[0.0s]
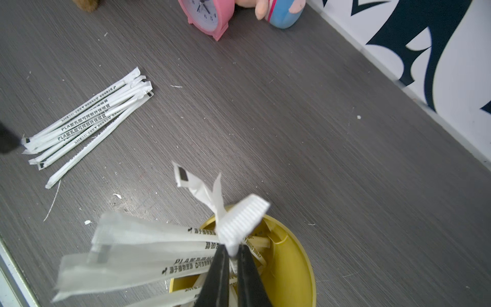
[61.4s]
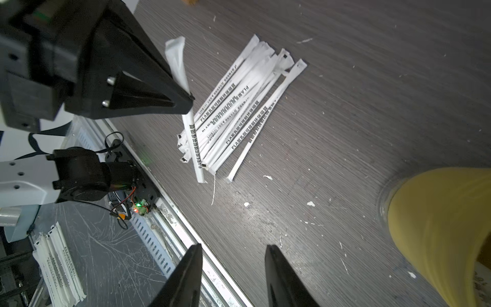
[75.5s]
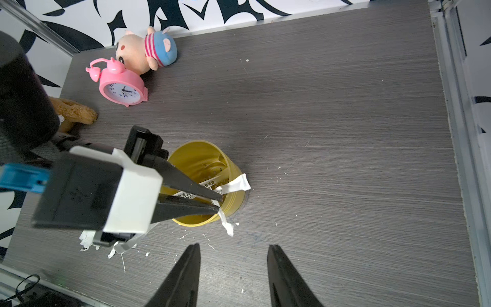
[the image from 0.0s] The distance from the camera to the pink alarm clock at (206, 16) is 31.9 cm.
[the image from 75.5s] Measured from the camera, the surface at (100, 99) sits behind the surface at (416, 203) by 28.6 cm.
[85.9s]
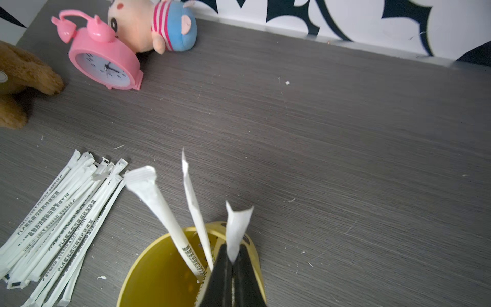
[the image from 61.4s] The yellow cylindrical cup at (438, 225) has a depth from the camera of 13.2 cm.
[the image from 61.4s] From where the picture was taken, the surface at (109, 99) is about 13.2 cm away.
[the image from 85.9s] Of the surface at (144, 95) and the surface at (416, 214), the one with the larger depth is the surface at (144, 95).
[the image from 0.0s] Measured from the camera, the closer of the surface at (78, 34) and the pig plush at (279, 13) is the pig plush at (279, 13).
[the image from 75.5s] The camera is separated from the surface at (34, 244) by 51.5 cm.
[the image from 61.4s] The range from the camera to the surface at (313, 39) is 26.8 cm.
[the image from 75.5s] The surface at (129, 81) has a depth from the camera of 44.5 cm.
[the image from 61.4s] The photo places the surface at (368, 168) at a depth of 23.7 cm.
